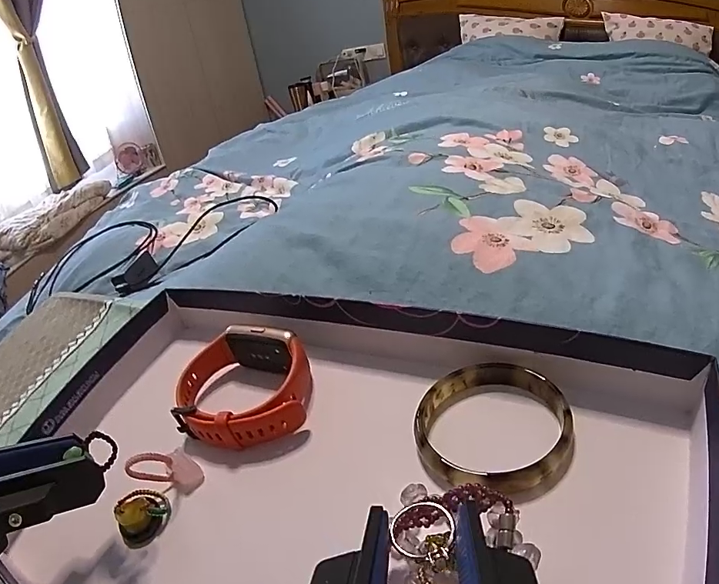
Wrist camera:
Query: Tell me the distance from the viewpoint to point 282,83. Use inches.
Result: 106.1 inches
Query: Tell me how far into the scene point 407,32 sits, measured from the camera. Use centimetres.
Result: 203.6 centimetres
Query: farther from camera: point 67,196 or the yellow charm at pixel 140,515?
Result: point 67,196
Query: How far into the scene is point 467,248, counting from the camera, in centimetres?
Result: 41.7 centimetres
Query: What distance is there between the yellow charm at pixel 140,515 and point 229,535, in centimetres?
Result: 4.2 centimetres
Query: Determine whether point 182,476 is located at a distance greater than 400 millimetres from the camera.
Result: no
